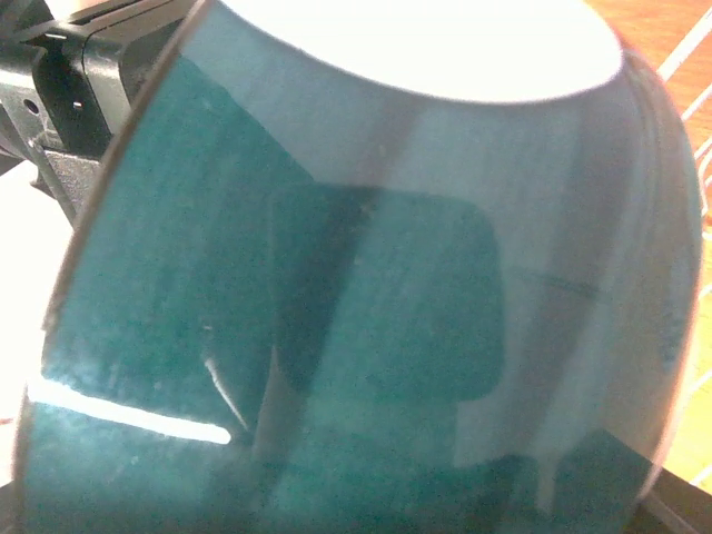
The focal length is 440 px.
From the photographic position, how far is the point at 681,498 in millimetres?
54

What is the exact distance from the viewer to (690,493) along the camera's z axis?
0.056 metres

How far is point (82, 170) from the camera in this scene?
0.099 metres

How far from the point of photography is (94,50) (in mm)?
83

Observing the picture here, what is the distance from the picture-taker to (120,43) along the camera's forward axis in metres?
0.085

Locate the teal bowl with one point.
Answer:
(367, 310)

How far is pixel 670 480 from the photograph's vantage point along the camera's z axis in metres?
0.058

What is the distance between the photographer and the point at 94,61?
8.2 centimetres
